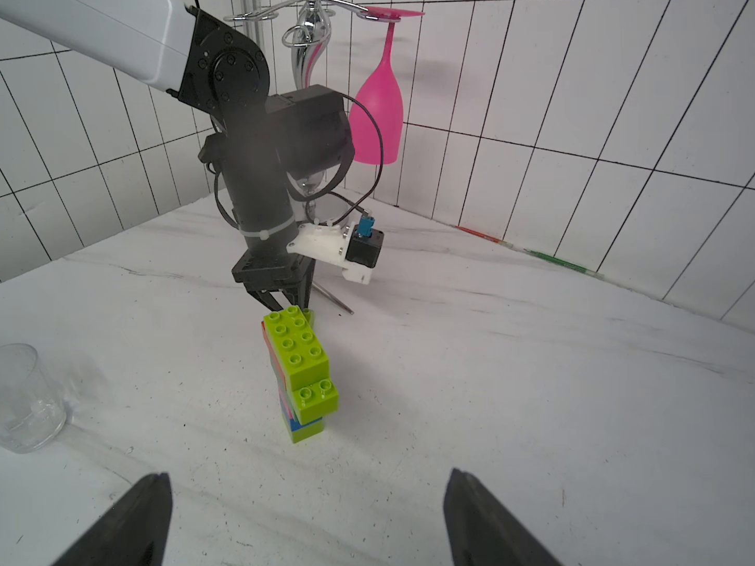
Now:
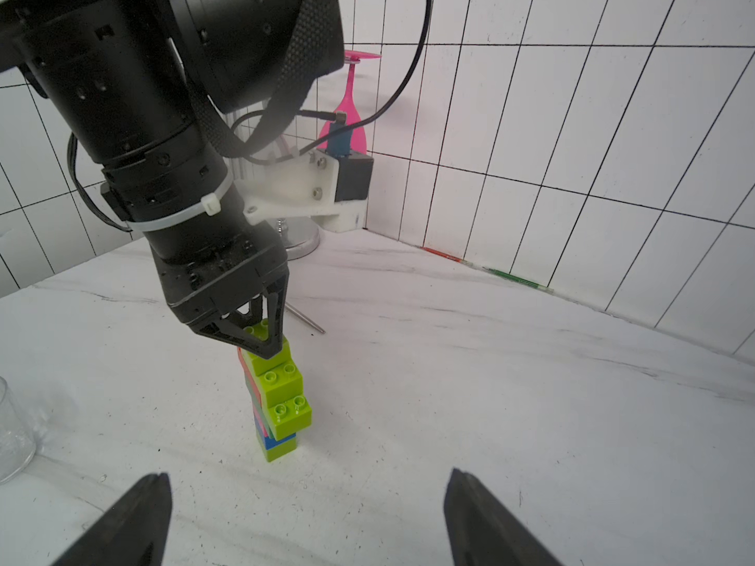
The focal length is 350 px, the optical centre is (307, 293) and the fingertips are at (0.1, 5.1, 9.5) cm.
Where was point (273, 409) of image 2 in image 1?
[298, 393]
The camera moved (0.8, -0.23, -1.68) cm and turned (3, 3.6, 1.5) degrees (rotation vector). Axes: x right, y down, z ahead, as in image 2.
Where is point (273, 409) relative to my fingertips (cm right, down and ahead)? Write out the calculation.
Same point in image 1: (298, 393)
Lens distortion: small, but non-square pixels can throw off triangulation
Depth by eye ≈ 27.1 cm
Right of the camera ≈ -2.6 cm
Down from the camera ≈ 8.4 cm
Offset = (right, down, depth) - fingertips = (-2.6, 8.4, 27.1) - (0.1, 5.1, 9.5) = (-2.7, 3.3, 17.6) cm
Would the fingertips close on that exact spot? no
